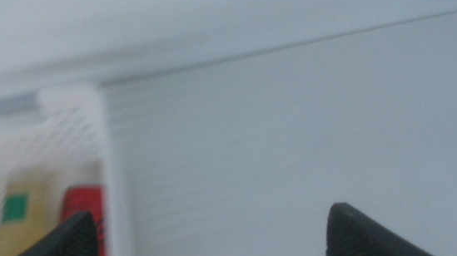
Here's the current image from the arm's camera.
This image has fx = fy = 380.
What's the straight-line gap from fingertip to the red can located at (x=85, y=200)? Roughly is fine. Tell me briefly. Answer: The red can located at (x=85, y=200) sits 29 cm from the gripper's fingertips.
